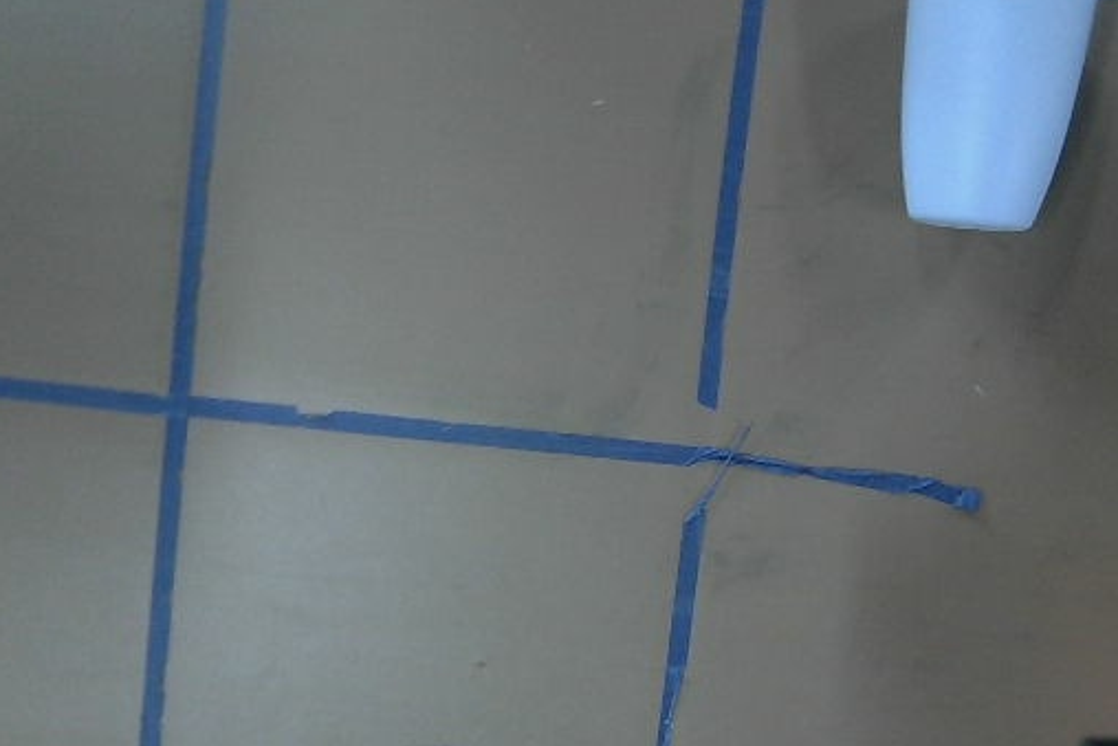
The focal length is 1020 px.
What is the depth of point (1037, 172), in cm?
43.3
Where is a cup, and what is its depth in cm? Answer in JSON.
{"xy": [1000, 16], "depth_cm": 41.4}
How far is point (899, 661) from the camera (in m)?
0.502
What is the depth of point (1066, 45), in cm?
42.1
